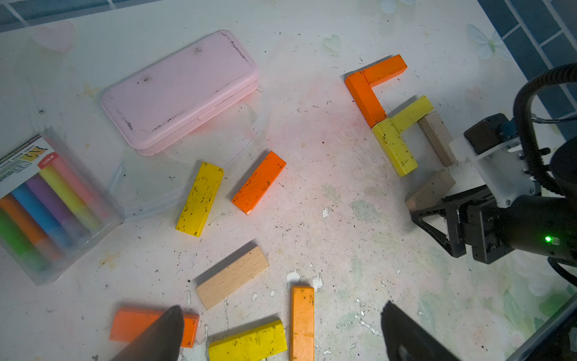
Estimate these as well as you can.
1. What depth would a depth sensor at the camera report for the yellow block at column 261, row 342? A rough figure will do.
242 millimetres
2. What size is the pink case along its longest edge? A rough figure will do.
193 millimetres
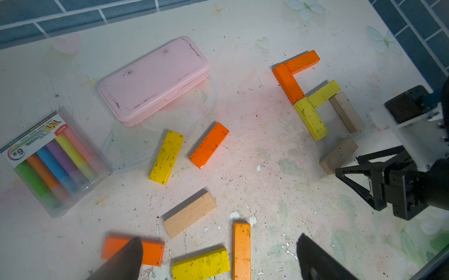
3. What depth would a depth sensor at the camera report for the orange block at column 204, row 151? A rough figure will do.
289 millimetres
4. What size is the yellow block at column 161, row 171 along its longest edge? A rough figure will do.
88 millimetres
